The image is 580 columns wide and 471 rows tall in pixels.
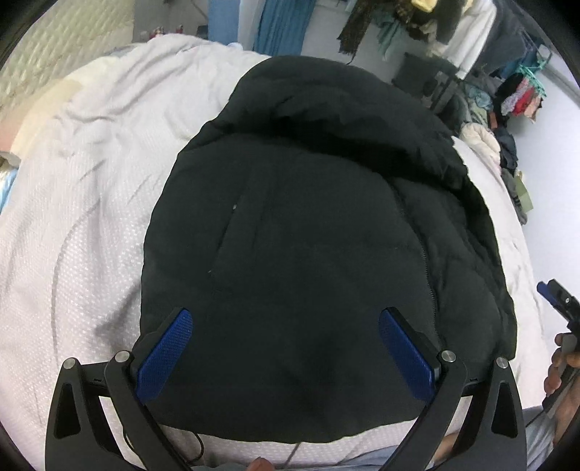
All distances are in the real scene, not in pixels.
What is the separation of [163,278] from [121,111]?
0.389 metres

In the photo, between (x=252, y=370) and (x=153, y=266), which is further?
(x=153, y=266)

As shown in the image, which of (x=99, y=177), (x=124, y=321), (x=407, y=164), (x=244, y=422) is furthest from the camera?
(x=407, y=164)

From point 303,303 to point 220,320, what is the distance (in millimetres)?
64

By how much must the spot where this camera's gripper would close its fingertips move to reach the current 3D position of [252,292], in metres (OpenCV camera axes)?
(-0.025, 0.002, 0.037)

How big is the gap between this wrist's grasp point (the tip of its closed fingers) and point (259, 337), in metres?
0.039

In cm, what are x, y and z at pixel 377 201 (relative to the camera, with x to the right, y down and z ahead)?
(11.5, -5.2, 25.8)

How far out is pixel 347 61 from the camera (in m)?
1.567

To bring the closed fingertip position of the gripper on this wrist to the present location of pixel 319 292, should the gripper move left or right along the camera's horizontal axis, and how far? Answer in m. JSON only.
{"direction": "right", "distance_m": 0.028}

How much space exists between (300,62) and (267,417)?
43.0 cm

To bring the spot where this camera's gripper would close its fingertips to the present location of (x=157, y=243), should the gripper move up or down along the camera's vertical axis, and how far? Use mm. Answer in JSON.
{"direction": "up", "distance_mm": 35}

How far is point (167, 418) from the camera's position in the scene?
0.098 m

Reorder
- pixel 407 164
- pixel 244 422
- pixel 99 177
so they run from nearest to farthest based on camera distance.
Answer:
pixel 244 422 → pixel 99 177 → pixel 407 164

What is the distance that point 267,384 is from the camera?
0.130m

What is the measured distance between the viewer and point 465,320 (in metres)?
0.187

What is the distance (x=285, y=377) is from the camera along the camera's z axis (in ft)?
0.443

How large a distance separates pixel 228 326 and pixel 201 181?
0.509ft

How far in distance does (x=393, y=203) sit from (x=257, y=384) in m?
0.259

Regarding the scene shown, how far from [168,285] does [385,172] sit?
333mm

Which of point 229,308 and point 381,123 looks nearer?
point 229,308

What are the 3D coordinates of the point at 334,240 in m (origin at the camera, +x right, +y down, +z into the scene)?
(0.047, -0.003, 0.210)

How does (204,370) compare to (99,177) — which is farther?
(99,177)

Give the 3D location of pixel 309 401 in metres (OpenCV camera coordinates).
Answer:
(0.017, 0.110, 0.127)

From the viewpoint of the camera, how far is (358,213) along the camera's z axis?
0.237m

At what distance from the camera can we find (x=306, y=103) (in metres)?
0.255

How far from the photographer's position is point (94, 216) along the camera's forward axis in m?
0.183

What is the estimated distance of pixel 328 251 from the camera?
0.202 meters
